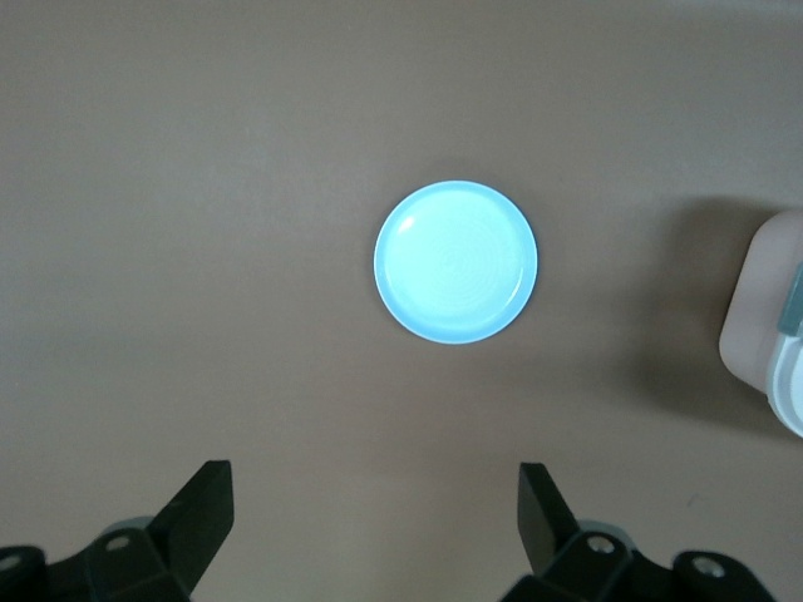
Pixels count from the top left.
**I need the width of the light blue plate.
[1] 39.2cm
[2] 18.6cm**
2

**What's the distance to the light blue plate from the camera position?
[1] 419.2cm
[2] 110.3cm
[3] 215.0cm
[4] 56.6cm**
4

